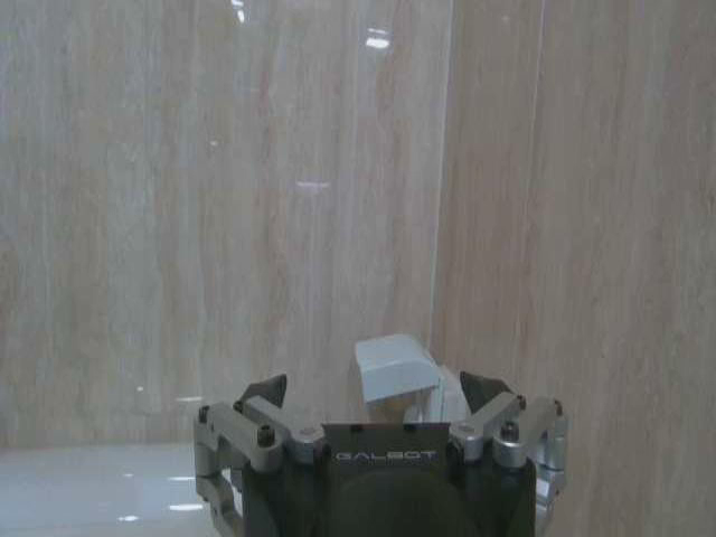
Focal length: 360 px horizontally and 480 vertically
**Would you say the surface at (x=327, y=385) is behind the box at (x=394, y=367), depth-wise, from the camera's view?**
yes

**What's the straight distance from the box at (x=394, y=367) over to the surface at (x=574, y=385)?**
about 9.2 inches

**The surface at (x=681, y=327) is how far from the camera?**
about 10.4 inches

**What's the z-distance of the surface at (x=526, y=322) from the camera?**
about 16.9 inches

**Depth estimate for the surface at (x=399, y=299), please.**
about 26.0 inches

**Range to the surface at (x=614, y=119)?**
about 13.0 inches

